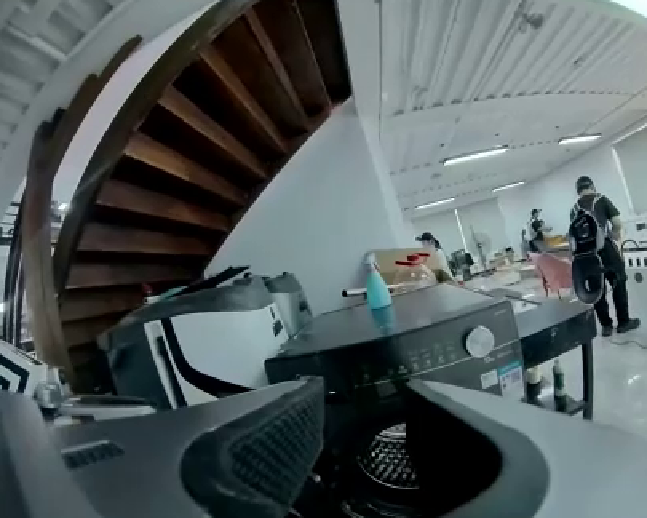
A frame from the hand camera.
pixel (157, 394) range from camera = 701 millimeters
pixel (219, 82)-pixel (301, 264) closer to camera = pixel (219, 82)
pixel (504, 334) to pixel (301, 264) straight line = 1686 millimeters
